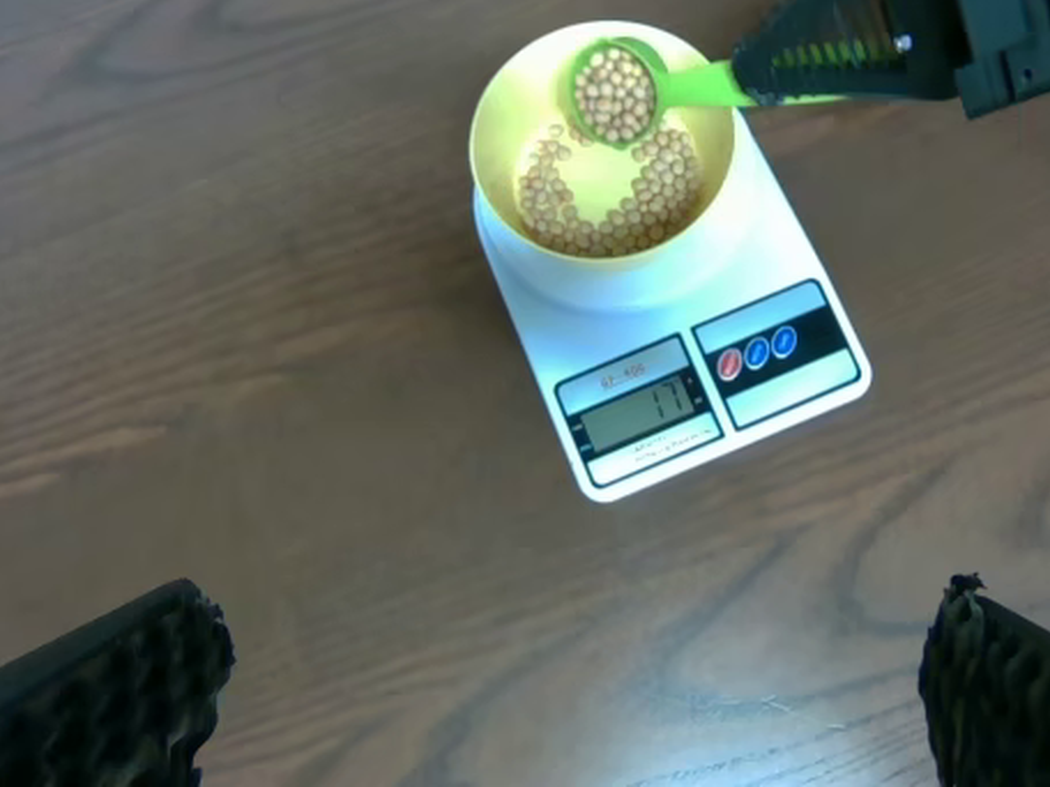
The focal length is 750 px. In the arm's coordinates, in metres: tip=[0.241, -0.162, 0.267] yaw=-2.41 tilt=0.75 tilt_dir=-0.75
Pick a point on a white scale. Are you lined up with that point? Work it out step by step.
White scale: at (680, 373)
Spot straight below the gripper: (624, 607)
Gap right in the picture ≈ 0.028 m
Gap up in the picture ≈ 0.109 m
Picture right, in the arm's axes = (cos(yaw), sin(yaw)) = (cos(-2.41), sin(-2.41)) = (-0.744, -0.668)
Picture up, in the arm's axes = (-sin(yaw), cos(yaw)) = (0.668, -0.744)
Move = gap right × picture right + gap up × picture up = 0.028 × (-0.744, -0.668) + 0.109 × (0.668, -0.744) = (0.052, -0.100) m
Goal = tip + move = (0.241, -0.162) + (0.052, -0.100) = (0.293, -0.262) m
Distance to move = √(0.052² + (-0.100)²) = 0.113 m
Lined up (within 0.02 m)? 0.113 ≥ 0.02, so no
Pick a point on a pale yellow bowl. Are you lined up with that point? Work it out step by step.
Pale yellow bowl: at (516, 116)
Spot straight below the gripper: (624, 607)
Gap right in the picture ≈ -0.049 m
Gap up in the picture ≈ 0.227 m
Picture right, in the arm's axes = (cos(yaw), sin(yaw)) = (cos(-2.41), sin(-2.41)) = (-0.744, -0.668)
Picture up, in the arm's axes = (-sin(yaw), cos(yaw)) = (0.668, -0.744)
Move = gap right × picture right + gap up × picture up = -0.049 × (-0.744, -0.668) + 0.227 × (0.668, -0.744) = (0.188, -0.136) m
Goal = tip + move = (0.241, -0.162) + (0.188, -0.136) = (0.429, -0.298) m
Distance to move = √(0.188² + (-0.136)²) = 0.232 m
Lined up (within 0.02 m)? 0.232 ≥ 0.02, so no
